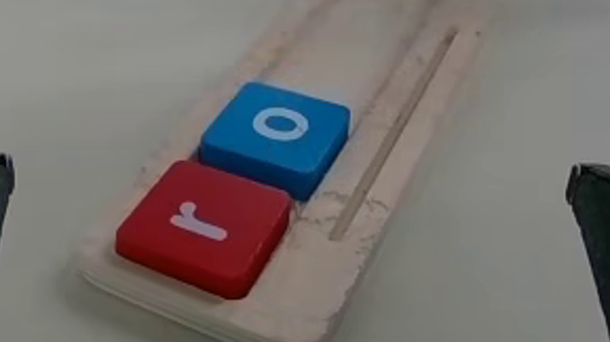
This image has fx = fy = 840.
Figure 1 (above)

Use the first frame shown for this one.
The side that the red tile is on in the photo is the left.
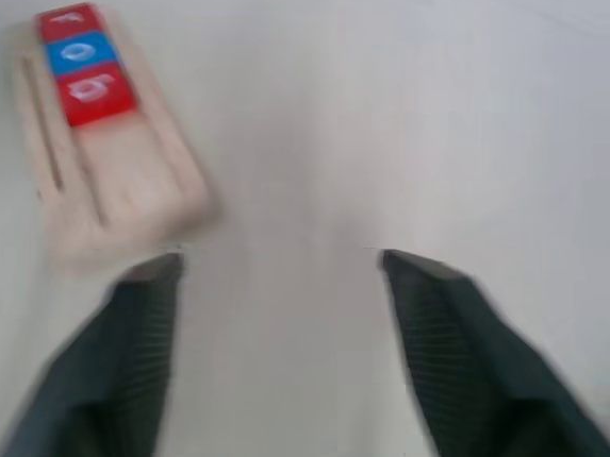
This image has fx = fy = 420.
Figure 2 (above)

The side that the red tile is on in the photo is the left.
